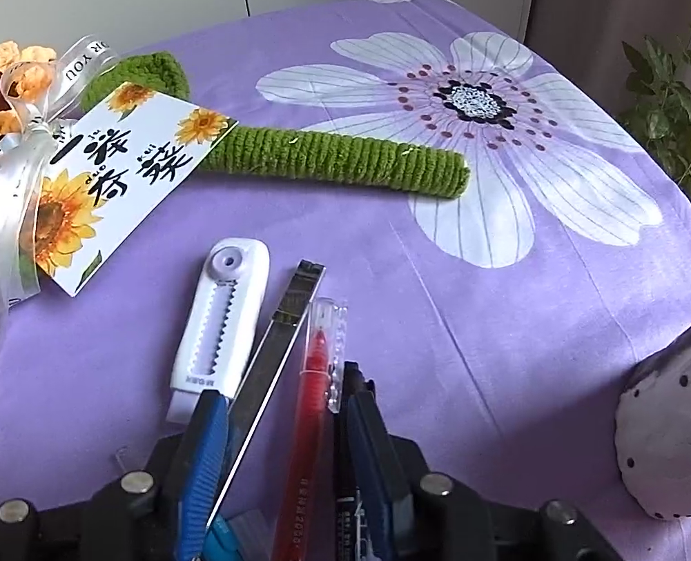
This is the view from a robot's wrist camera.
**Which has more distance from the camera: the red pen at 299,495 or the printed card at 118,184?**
Of the two, the printed card at 118,184 and the red pen at 299,495, the farther is the printed card.

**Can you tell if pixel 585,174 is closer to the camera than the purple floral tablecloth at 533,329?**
No.

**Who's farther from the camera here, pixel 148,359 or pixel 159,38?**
Of the two, pixel 148,359 and pixel 159,38, the farther is pixel 159,38.

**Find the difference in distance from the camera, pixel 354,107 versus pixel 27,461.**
Along the optical axis, pixel 354,107 is offset behind pixel 27,461 by 12.0 cm.

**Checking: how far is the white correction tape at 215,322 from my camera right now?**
From the viewpoint of this photo, the white correction tape at 215,322 is 14.7 cm away.

